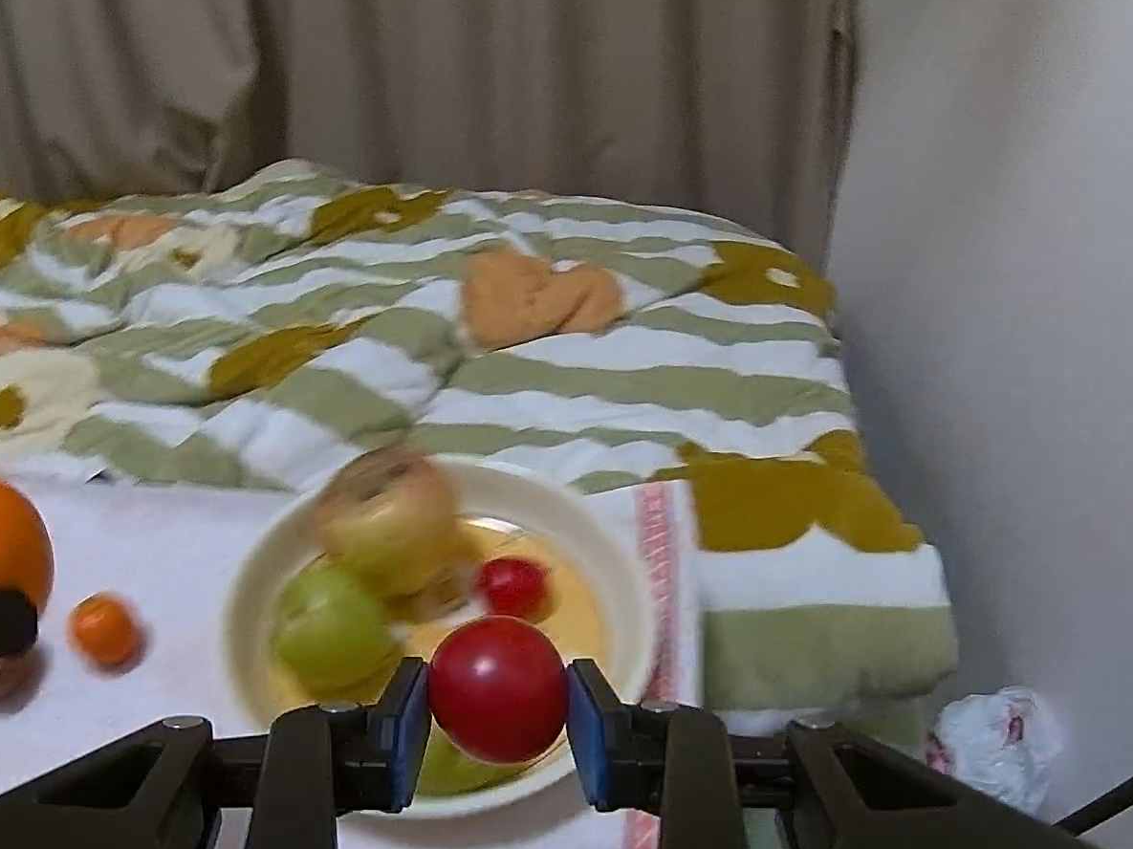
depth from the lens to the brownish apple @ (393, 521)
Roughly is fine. It's roughly 32 cm from the lens.
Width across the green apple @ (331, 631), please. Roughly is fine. Something like 5 cm.
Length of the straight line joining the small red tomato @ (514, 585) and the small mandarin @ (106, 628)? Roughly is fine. 21 cm
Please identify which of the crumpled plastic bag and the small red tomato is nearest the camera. The small red tomato, by the look of it.
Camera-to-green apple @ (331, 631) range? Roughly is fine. Its depth is about 29 cm.
